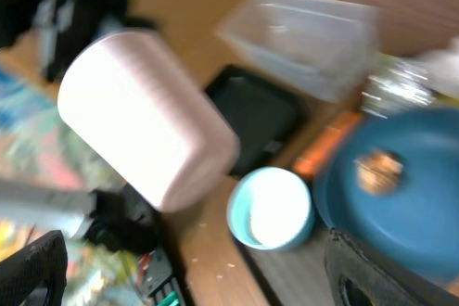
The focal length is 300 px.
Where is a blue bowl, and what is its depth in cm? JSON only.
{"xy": [270, 193], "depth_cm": 46.2}
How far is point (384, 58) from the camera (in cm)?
48.9
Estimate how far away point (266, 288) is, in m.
0.41
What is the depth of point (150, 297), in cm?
50.8
